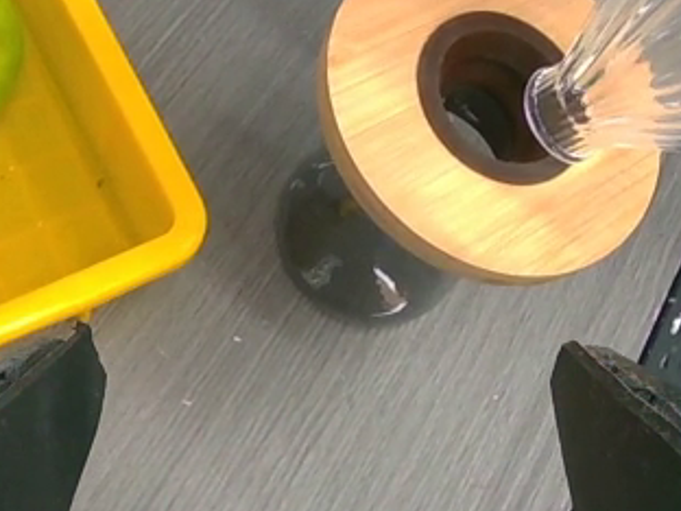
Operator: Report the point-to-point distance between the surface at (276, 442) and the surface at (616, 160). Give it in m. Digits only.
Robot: 0.180
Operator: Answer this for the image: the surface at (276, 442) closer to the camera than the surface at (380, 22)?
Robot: No.
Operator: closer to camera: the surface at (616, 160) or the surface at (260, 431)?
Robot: surface at (616, 160)
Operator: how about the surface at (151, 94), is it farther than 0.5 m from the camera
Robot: No.
